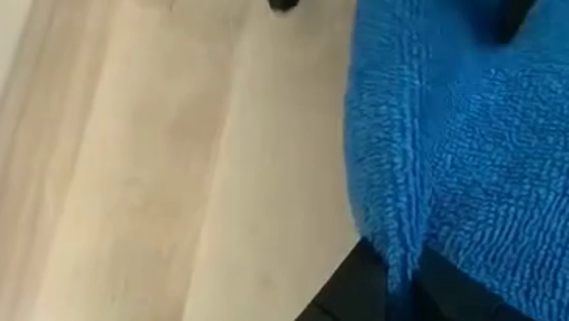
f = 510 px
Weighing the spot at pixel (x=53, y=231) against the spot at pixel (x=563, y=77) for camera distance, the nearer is the spot at pixel (x=563, y=77).
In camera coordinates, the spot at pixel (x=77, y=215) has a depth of 0.155 metres.
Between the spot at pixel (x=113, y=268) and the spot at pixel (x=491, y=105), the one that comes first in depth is the spot at pixel (x=491, y=105).
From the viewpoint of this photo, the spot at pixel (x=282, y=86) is 0.148 metres away.
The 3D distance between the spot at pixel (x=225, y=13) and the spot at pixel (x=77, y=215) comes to 0.074 metres.
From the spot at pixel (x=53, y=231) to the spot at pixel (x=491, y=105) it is 0.127 metres.
